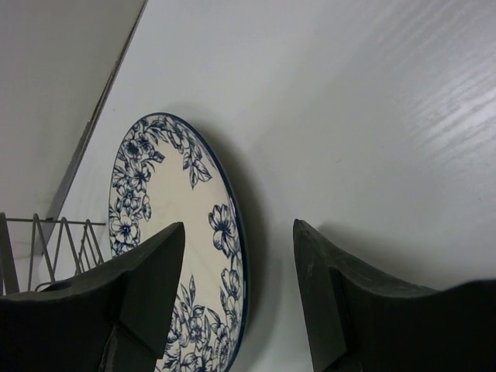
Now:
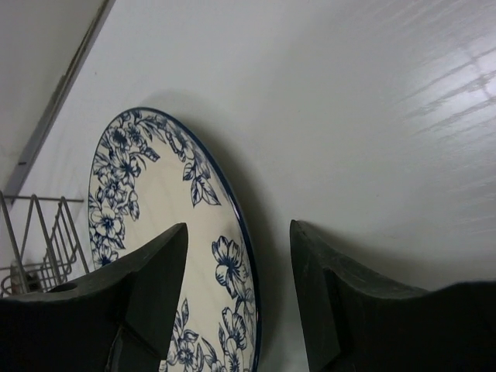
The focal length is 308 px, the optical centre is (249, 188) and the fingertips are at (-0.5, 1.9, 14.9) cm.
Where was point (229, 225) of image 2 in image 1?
[220, 193]
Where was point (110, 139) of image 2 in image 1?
[125, 152]
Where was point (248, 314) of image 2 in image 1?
[239, 262]
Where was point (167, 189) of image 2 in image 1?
[172, 183]
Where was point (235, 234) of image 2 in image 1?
[224, 199]
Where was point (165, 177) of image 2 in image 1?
[169, 173]
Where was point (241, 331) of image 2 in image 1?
[236, 284]
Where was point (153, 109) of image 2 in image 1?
[156, 113]
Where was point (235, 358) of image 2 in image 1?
[234, 312]
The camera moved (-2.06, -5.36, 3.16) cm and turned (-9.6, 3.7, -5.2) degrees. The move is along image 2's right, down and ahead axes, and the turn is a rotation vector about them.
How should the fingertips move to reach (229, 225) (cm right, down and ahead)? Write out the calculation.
In image 1: (220, 193)
Lens distortion: small
With the camera's turn undone = (220, 193) rotated by (9.6, -3.7, 5.2) degrees = (201, 137)
Shift in y = 137 − 225 = -88 px
Pixels from centre = 137 − 188 = -51 px
Depth = (focal length × move down − pixels from centre × move ahead) ÷ shift = (308 × (-5.36) − (-51) × 3.16) ÷ (-88) = (-1650.88 − (-161.16)) ÷ (-88) = -1489.72 ÷ (-88) = 16.9 cm
Right of the camera = (x − centre x) × depth ÷ focal length = (229 − 249) × 16.9 ÷ 308 = -1.1 cm
Down from the camera = (y − centre y) × depth ÷ focal length = (225 − 188) × 16.9 ÷ 308 = 2.0 cm
Offset = (right, down, depth) − fingertips = (-1.1, 2.0, 16.9) − (-0.5, 1.9, 14.9) = (-0.6, 0.1, 2.0) cm
Between the fingers? maybe
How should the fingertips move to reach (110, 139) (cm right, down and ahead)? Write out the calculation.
In image 1: (125, 152)
Lens distortion: small
With the camera's turn undone = (125, 152) rotated by (9.6, -3.7, 5.2) degrees = (102, 83)
Shift in y = 83 − 139 = -56 px
Pixels from centre = 83 − 188 = -105 px
Depth = (focal length × move down − pixels from centre × move ahead) ÷ shift = (308 × (-5.36) − (-105) × 3.16) ÷ (-56) = (-1650.88 − (-331.8)) ÷ (-56) = -1319.08 ÷ (-56) = 23.6 cm
Right of the camera ≈ -10.8 cm
Down from the camera ≈ -3.8 cm
Offset = (right, down, depth) − fingertips = (-10.8, -3.8, 23.6) − (-0.5, 1.9, 14.9) = (-10.3, -5.7, 8.7) cm
Between the fingers? no
